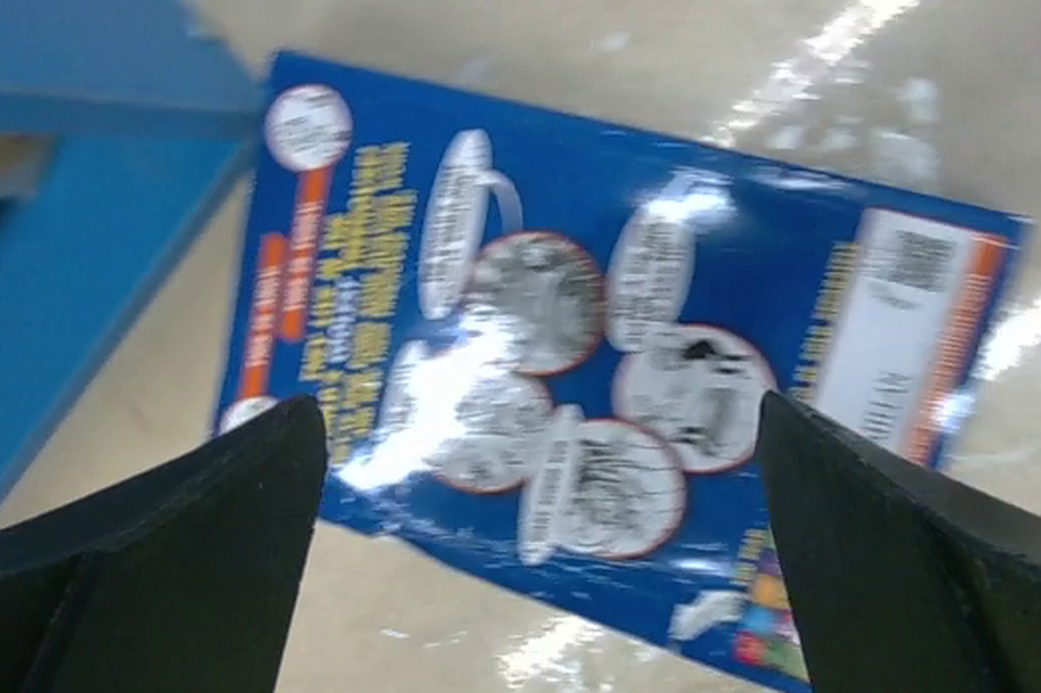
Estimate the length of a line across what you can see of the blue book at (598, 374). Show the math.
Physical size ≈ 12.9 cm
Endpoints: (546, 602), (654, 134)
Size in the image = sqrt((654 - 546)^2 + (602 - 134)^2) = 480 px
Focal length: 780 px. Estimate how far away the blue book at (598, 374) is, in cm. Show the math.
Distance from the camera = focal length * physical size / size in the image = 780 * 12.9 / 480 = 21.0 cm
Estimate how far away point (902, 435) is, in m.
0.183
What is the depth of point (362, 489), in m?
0.226
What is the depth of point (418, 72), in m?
0.226
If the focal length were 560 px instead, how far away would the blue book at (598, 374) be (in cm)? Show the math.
Distance from the camera = focal length * physical size / size in the image = 560 * 12.9 / 480 = 15.1 cm
